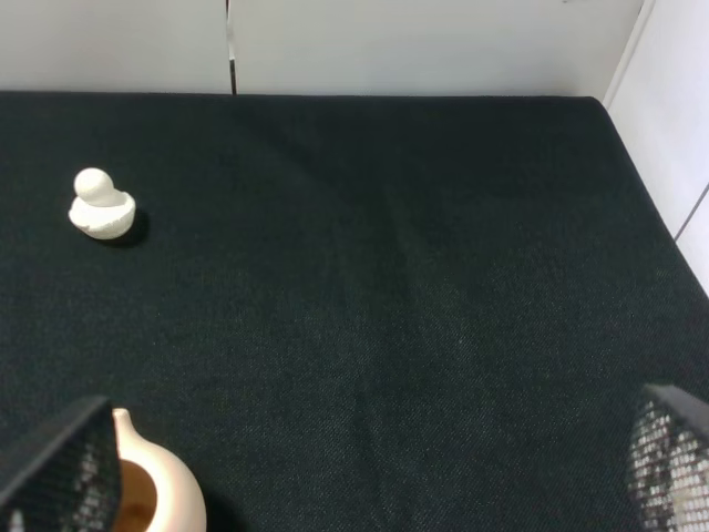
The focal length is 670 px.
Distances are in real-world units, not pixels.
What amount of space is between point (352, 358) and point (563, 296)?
0.565ft

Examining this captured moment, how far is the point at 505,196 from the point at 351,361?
0.223 meters

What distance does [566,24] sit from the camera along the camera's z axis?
0.652 metres

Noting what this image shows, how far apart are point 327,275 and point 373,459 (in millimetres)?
150

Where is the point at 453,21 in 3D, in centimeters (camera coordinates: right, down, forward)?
(9.1, -23.0, 63.7)

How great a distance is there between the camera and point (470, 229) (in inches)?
21.66

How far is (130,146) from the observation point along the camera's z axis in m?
0.581

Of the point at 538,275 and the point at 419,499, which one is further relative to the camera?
the point at 538,275

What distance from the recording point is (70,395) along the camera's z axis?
1.368 feet

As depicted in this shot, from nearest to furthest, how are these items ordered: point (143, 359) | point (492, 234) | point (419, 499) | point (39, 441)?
point (39, 441) → point (419, 499) → point (143, 359) → point (492, 234)

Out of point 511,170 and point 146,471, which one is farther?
point 511,170

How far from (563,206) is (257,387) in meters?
0.310

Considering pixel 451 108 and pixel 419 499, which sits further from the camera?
pixel 451 108

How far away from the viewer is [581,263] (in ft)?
1.760

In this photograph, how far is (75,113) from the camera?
605 millimetres

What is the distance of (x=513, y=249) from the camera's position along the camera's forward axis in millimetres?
539

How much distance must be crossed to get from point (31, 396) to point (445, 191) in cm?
35.1

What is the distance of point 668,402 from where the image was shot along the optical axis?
10.3cm

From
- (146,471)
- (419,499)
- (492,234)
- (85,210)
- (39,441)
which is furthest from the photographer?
(492,234)

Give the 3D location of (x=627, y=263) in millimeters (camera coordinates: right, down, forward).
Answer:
(215, -3, 541)

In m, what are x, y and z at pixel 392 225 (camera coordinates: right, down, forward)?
(0.029, -0.034, 0.546)

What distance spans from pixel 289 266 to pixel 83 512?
0.411 m

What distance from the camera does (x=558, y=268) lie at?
52.9 cm
